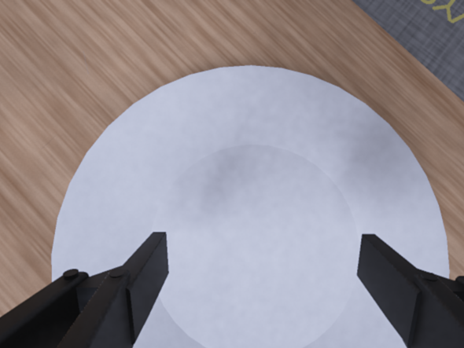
Does the plate at (254, 225) lie closer than 1 in to the tips of the claw? No
Which way to the spot at (142, 336) from the tool tip, left or right? Answer in a sentence. For alignment with the spot at (142, 336), the direction of travel is left.
What is the depth gap between the gripper fingertips and the spot at (142, 336), along the approach direction only, in inches? Answer in a sentence. To be level with the spot at (142, 336), the gripper must still advance 0.4 in.
How much should the hand move in the plane perpendicular to the gripper's axis to point right at the spot at (184, 215), in inches? Answer in a sentence. To aim the arm at the spot at (184, 215), jog it 1.8 in left and 0.1 in up.
If I'm the end effector, what's the offset to the spot at (146, 217) from my fingertips, in inches? Answer in a sentence. Along the gripper's own axes, the spot at (146, 217) is offset from the fingertips by 2.7 in left, 0.1 in up and 1.6 in forward.
By how much should the gripper move forward to bring its tips level with the spot at (184, 215), in inches? Answer in a sentence. To be level with the spot at (184, 215), the gripper must still advance 1.8 in.
